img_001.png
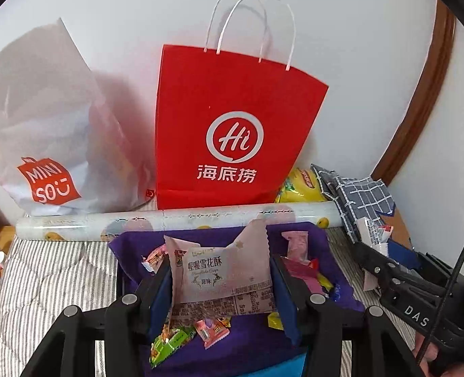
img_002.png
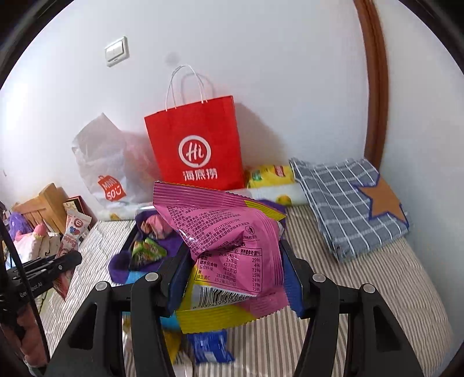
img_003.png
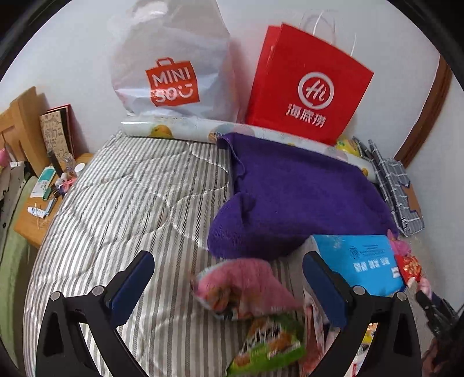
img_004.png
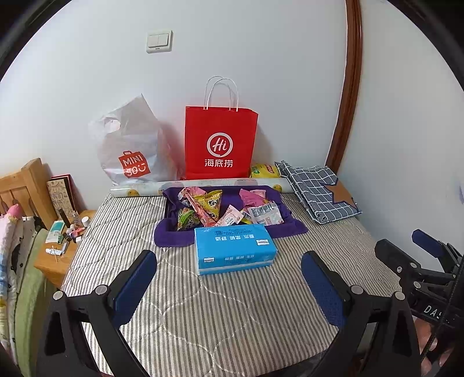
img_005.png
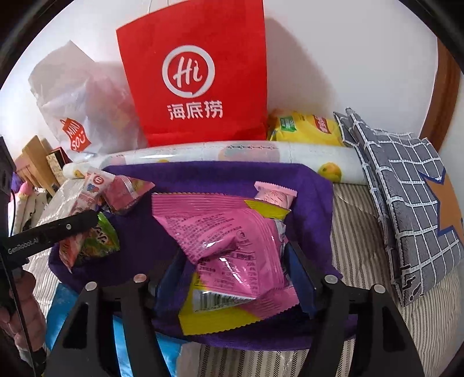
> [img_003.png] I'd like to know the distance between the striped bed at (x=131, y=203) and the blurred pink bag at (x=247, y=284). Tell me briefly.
172 millimeters
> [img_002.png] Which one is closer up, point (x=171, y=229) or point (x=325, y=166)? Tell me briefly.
It's point (x=171, y=229).
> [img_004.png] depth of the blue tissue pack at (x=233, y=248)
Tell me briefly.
Roughly 324 millimeters from the viewpoint.
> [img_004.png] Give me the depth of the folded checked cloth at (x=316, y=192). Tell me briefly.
That's 606 millimeters.
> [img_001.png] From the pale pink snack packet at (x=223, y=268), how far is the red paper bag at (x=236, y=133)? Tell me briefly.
About 225 millimeters apart.
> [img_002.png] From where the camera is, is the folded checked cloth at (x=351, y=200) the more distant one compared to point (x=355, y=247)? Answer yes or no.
yes
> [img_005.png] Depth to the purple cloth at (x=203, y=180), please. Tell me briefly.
Close to 245 millimeters.
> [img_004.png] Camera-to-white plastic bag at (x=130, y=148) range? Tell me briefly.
The white plastic bag at (x=130, y=148) sits about 454 millimeters away.
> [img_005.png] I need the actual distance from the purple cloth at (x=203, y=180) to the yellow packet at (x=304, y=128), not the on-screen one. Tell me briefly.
I'd say 192 millimeters.
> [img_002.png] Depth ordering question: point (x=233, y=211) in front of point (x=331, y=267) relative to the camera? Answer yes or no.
yes
